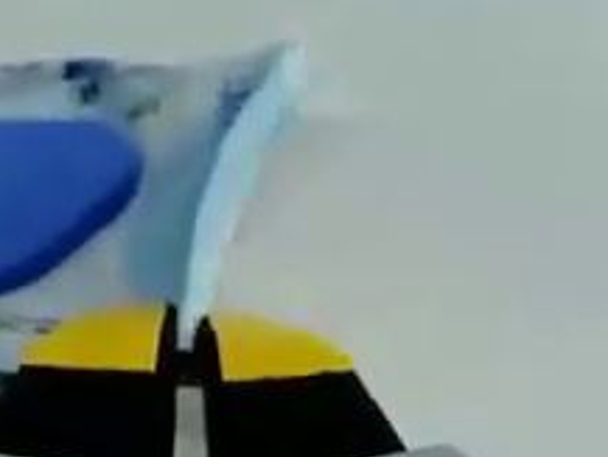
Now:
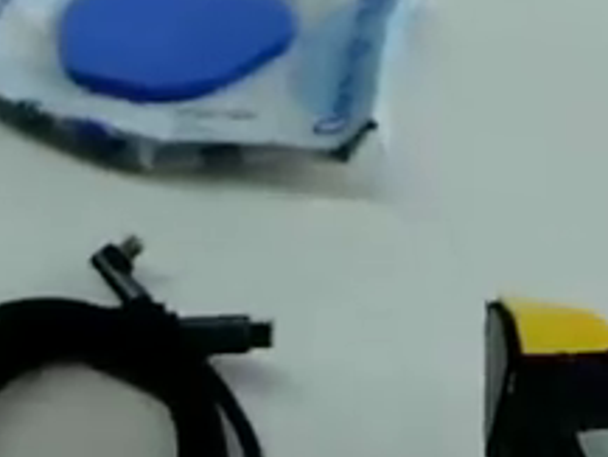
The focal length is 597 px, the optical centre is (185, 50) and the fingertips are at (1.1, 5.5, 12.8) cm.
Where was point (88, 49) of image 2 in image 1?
out of view
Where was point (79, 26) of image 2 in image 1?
out of view
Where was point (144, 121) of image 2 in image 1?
out of view
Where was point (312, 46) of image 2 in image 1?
[157, 190]
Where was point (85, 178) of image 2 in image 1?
out of view
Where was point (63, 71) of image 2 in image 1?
out of view
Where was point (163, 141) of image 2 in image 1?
out of view
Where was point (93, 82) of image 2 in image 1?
out of view
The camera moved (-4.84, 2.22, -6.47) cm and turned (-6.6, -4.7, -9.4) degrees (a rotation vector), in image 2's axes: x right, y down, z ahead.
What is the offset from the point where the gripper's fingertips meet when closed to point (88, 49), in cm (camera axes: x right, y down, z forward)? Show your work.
In image 1: out of view, so can't triangulate
Depth by eye: about 25.2 cm
Right of the camera = (x - centre x) * depth / focal length = (88 - 185) * 25.2 / 597 = -4.1 cm
Down from the camera = (y - centre y) * depth / focal length = (49 - 50) * 25.2 / 597 = 0.0 cm
From the fingertips = (right, down, depth) - fingertips = (-4.1, 0.0, 25.2) - (1.1, 5.5, 12.8) = (-5.2, -5.5, 12.4) cm
Between the fingers? no
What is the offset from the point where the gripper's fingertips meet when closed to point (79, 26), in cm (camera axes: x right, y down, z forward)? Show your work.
In image 1: out of view, so can't triangulate
Depth by eye: about 26.7 cm
Right of the camera = (x - centre x) * depth / focal length = (79 - 185) * 26.7 / 597 = -4.7 cm
Down from the camera = (y - centre y) * depth / focal length = (26 - 50) * 26.7 / 597 = -1.1 cm
From the fingertips = (right, down, depth) - fingertips = (-4.7, -1.1, 26.7) - (1.1, 5.5, 12.8) = (-5.8, -6.6, 13.9) cm
Between the fingers? no
